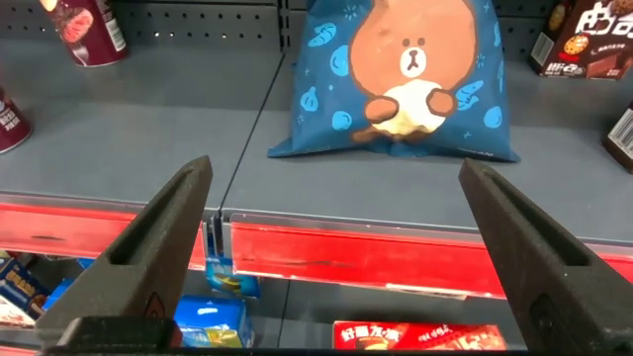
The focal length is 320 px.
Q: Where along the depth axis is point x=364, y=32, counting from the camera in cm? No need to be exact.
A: The distance from the camera to point x=364, y=32 comes out to 21 cm.
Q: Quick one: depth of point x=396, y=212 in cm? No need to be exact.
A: Point x=396, y=212 appears at a camera distance of 23 cm.
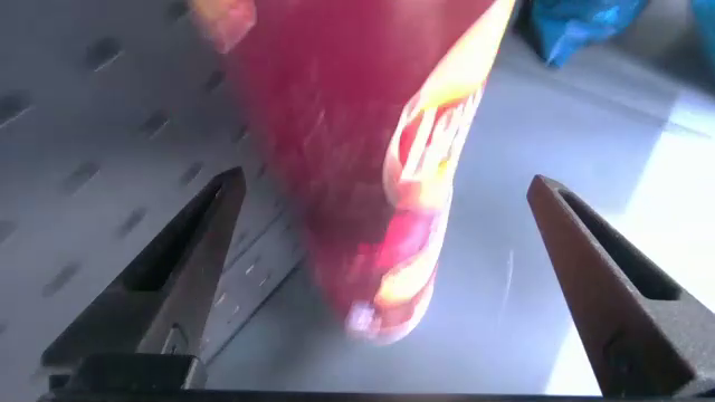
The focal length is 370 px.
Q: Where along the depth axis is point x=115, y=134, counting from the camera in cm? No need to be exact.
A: The distance from the camera to point x=115, y=134 comes out to 9 cm.
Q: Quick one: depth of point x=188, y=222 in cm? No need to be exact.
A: Point x=188, y=222 appears at a camera distance of 9 cm.
